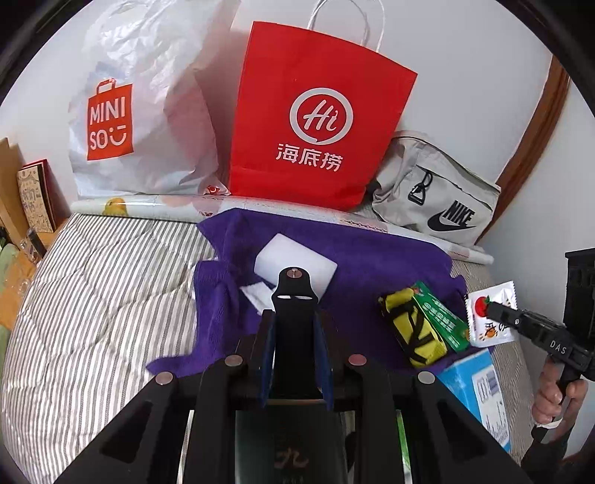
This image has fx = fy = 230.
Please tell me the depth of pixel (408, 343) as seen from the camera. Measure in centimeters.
That's 21.5 cm.
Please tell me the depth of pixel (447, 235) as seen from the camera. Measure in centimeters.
That's 37.7 cm.
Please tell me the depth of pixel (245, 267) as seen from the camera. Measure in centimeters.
That's 24.2 cm.
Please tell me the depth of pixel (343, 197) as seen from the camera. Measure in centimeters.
That's 36.5 cm.
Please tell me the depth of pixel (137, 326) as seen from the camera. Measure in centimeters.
That's 18.3 cm.
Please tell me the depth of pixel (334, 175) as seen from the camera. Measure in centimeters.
That's 33.2 cm.
